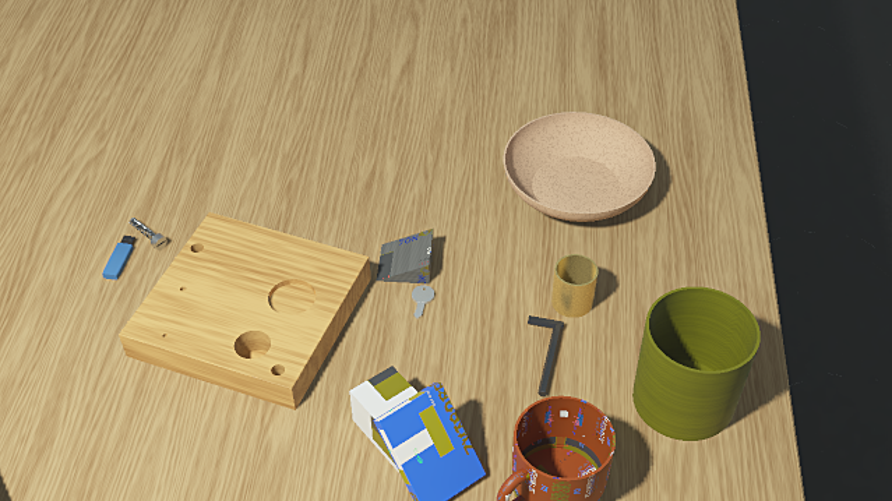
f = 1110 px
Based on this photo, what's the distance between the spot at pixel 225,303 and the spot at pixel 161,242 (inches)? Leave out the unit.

5.1

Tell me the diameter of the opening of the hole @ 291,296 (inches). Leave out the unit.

1.7

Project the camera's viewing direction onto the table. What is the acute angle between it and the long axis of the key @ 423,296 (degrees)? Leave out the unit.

2

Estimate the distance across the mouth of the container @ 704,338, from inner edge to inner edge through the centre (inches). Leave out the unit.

3.4

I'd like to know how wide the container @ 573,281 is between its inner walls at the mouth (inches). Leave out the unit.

1.4

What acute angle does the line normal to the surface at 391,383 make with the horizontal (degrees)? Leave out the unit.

90

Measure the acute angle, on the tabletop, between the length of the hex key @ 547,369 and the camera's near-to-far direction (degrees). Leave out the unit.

14

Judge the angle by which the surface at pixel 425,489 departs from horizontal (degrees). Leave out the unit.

46

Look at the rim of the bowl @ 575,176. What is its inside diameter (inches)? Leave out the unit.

5.9

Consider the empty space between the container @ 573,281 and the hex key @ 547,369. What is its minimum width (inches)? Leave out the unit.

0.4

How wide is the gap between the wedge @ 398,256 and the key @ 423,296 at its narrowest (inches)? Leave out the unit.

0.2

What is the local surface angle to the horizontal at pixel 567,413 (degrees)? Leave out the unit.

89

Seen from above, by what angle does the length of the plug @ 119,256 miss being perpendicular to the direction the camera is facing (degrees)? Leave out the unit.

80

